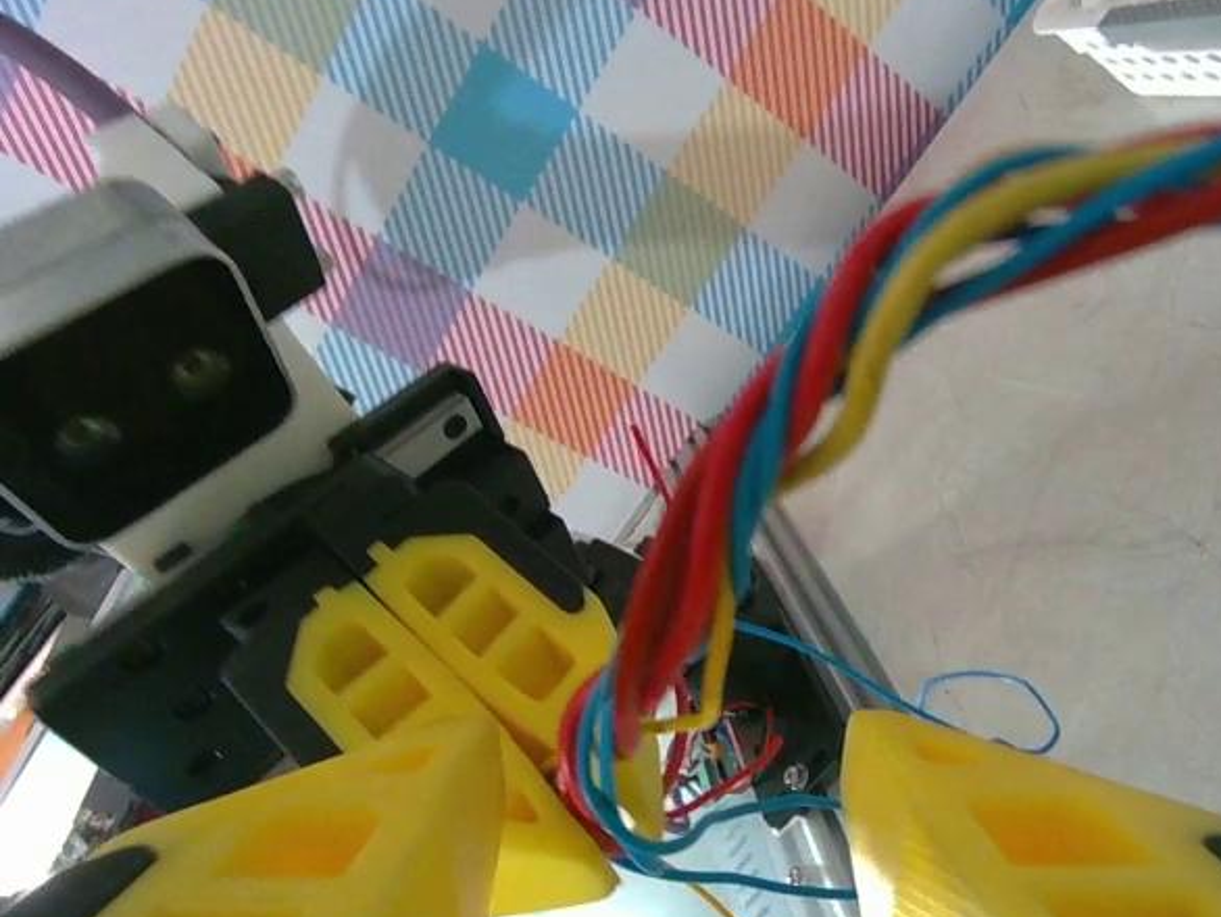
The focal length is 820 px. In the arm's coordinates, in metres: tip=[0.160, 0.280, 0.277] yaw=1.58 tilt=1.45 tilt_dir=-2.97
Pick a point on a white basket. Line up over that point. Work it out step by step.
White basket: pixel (1178, 17)
Going straight down, the gripper lands: right of the image
Gap right in the image ≈ 0.150 m (measured parallel to the ground, though from here the point appears left of the landing spot)
Gap up in the image ≈ 0.349 m
Image right, in the arm's axes = (cos(yaw), sin(yaw)) = (cos(1.58), sin(1.58)) = (-0.009, 1.000)
Image up, in the arm's axes = (-sin(yaw), cos(yaw)) = (-1.000, -0.009)
Move = gap right × image right + gap up × image up = 0.150 × (-0.009, 1.000) + 0.349 × (-1.000, -0.009) = (-0.350, 0.147) m
Goal = tip + move = (0.160, 0.280) + (-0.350, 0.147) = (-0.190, 0.427) m
Length of the move = √((-0.350)² + 0.147²) = 0.380 m
Lined up before the move (within 0.02 m)? 0.380 ≥ 0.02, so no
